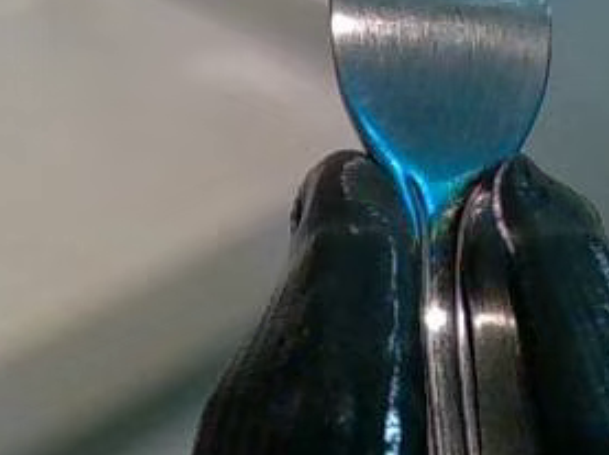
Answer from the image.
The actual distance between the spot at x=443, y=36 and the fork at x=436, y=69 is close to 0.5 cm.
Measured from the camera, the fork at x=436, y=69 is 10.9 cm away.
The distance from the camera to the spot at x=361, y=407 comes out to 6.2 cm.
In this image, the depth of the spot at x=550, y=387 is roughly 6.3 cm.
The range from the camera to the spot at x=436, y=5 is 11.2 cm.
